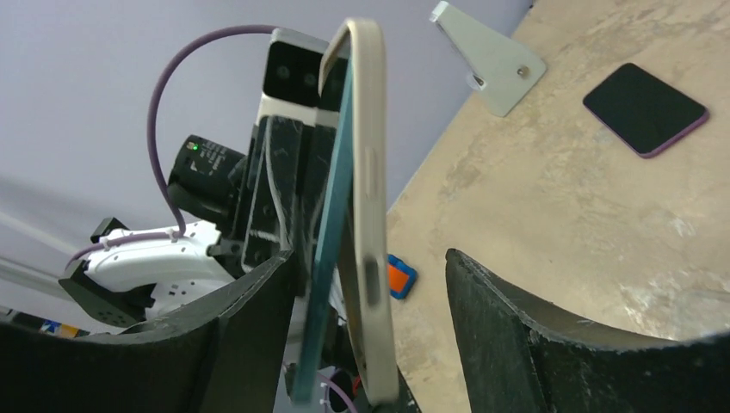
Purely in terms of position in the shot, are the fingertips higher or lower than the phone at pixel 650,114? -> lower
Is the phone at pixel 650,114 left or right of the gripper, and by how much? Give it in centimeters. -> right by 31.8
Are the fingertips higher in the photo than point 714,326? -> yes
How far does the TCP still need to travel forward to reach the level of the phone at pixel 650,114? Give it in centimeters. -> 28.4
